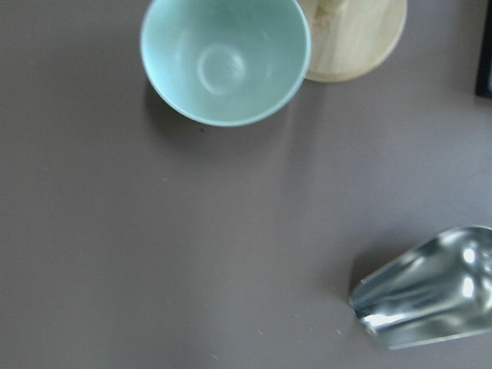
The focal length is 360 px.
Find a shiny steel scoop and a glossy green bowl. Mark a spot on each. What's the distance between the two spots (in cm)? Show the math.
Shiny steel scoop: pixel (431, 289), depth ≈ 31.7 cm
Glossy green bowl: pixel (224, 58), depth ≈ 33.9 cm
Offset across the image ≈ 28.3 cm
Depth offset = 33.9 − 31.7 = 2.2 cm
Total distance = √(offset across the image² + depth offset²) = √(28.3² + 2.2²) = 28.4 cm
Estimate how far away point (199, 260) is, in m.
0.335
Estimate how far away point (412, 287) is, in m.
0.319
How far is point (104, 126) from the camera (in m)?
0.334
